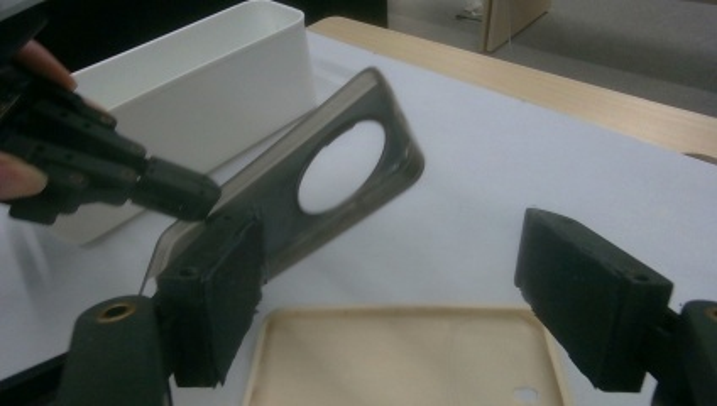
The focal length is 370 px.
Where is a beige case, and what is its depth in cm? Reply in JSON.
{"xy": [377, 356], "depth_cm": 21.2}
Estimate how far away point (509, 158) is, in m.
0.308
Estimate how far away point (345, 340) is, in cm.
22.0
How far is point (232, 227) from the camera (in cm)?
8.5
